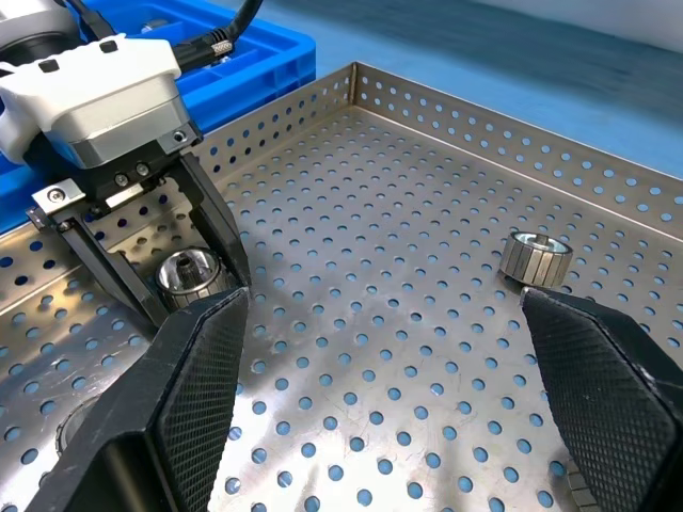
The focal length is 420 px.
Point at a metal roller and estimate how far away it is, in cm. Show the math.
Position in the image: (535, 258)
Opposite edges: (505, 250), (567, 268)
Size in the image = sqrt((567 - 505)^2 + (268 - 250)^2) = 65 px
Actual size: about 3.4 cm
Distance from the camera = focal length * actual size / size in the image = 420 * 3.4 / 65 = 22.0 cm
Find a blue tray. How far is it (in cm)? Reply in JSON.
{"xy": [271, 63], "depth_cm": 31.3}
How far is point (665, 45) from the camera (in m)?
0.49
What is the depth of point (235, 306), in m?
0.09
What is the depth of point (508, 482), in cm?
17.3
